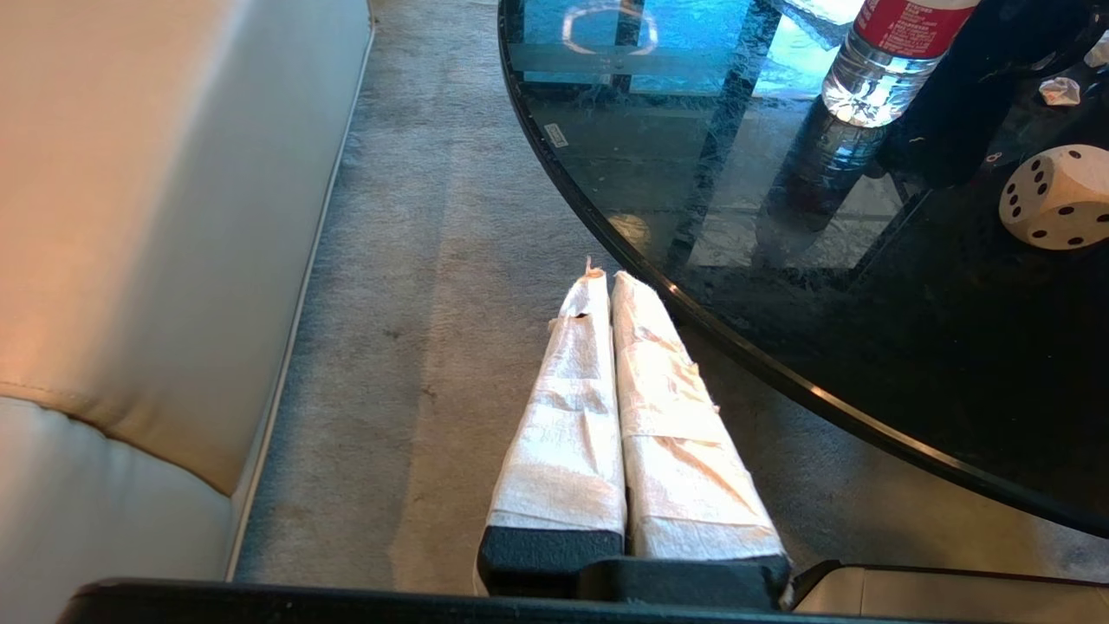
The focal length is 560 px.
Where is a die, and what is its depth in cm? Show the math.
Location: (1055, 197)
Opposite edges: (1053, 147), (1053, 250)
Span in pixels = 250 - 147 = 103 px
Physical span ≈ 6.6 cm
Depth = focal length * physical span / span in pixels = 560 * 6.6 / 103 = 35.9 cm
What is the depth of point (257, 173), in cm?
52.4
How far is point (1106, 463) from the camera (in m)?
0.293
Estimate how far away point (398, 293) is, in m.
0.845
